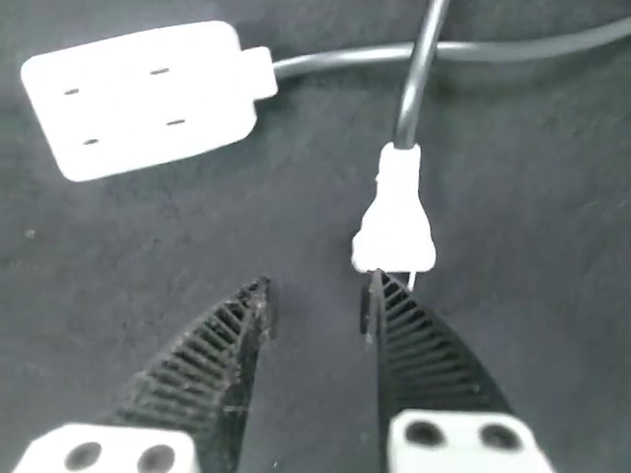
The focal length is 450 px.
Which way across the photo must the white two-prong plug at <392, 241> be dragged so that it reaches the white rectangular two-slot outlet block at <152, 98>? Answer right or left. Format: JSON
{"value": "left"}

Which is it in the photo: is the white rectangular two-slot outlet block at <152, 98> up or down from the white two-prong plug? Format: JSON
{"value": "up"}

